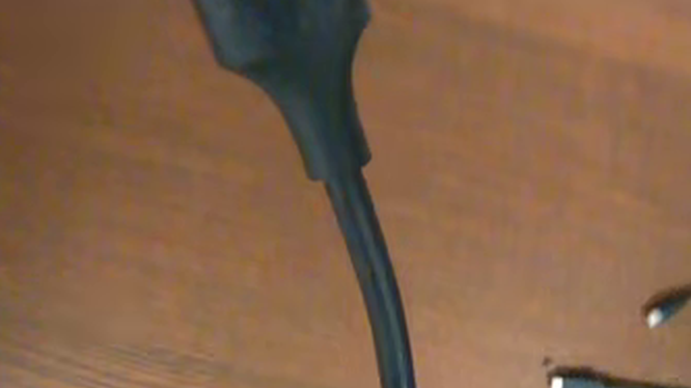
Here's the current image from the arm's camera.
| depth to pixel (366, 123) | 39.7 cm |
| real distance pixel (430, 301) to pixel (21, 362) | 23.1 cm |
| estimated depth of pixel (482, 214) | 39.4 cm |
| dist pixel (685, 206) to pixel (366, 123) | 20.2 cm |
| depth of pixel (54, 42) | 39.8 cm |
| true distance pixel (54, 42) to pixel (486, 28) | 24.4 cm |
